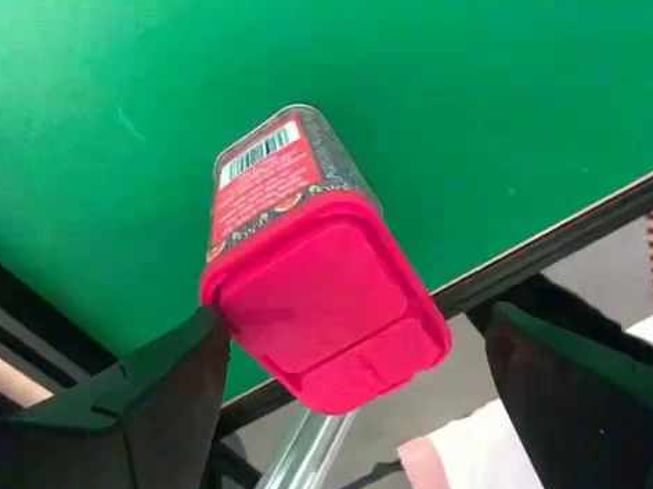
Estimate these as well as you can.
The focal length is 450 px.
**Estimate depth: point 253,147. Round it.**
16 cm.

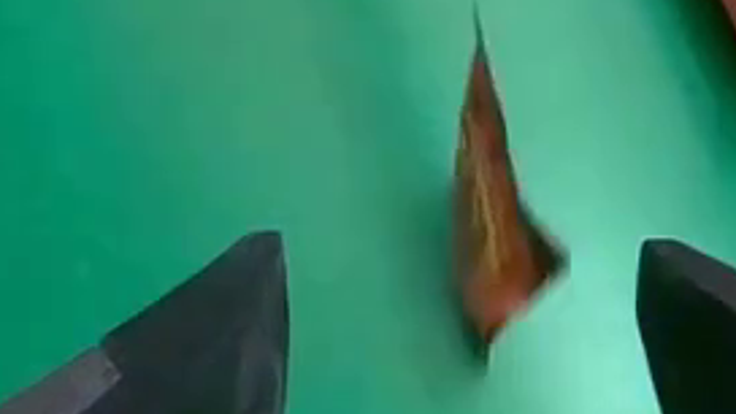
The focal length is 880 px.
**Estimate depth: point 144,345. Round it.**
8 cm.

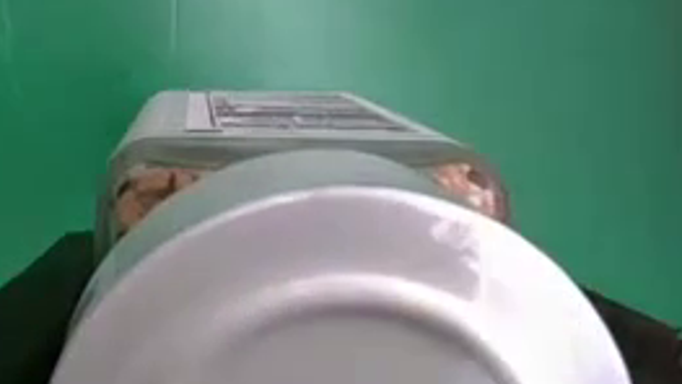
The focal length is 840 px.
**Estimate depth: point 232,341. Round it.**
6 cm.

